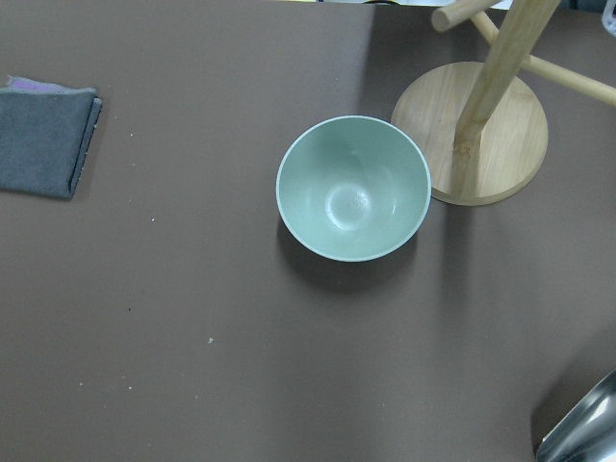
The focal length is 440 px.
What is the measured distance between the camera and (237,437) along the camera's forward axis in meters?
0.403

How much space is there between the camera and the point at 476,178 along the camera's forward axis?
426 mm

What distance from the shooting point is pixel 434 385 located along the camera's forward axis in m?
0.396

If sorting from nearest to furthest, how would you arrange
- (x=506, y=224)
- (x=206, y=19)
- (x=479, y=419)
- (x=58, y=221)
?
1. (x=479, y=419)
2. (x=506, y=224)
3. (x=58, y=221)
4. (x=206, y=19)

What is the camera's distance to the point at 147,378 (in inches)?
16.70

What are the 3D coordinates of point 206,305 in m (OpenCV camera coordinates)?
(-0.100, 0.074, 0.435)

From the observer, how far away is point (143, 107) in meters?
0.495

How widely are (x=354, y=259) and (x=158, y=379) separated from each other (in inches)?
8.75

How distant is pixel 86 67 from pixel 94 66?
11 mm

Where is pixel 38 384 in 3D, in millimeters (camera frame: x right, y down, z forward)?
(-265, 152, 434)

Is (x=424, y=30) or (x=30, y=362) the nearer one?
(x=30, y=362)

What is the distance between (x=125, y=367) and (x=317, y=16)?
1.383ft

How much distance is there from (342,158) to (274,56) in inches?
6.05

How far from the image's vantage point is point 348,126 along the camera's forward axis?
1.346 ft

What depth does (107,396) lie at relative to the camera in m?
0.424

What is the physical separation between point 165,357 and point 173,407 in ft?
0.153

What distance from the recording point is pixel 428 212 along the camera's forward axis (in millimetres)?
434

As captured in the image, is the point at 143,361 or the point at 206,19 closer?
the point at 143,361

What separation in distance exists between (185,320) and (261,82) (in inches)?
10.44

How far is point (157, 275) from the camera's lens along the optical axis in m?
0.448

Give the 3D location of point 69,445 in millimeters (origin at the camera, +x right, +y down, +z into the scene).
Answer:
(-225, 203, 417)

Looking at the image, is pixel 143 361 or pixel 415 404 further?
pixel 143 361

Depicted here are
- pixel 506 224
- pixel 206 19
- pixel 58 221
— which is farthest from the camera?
pixel 206 19
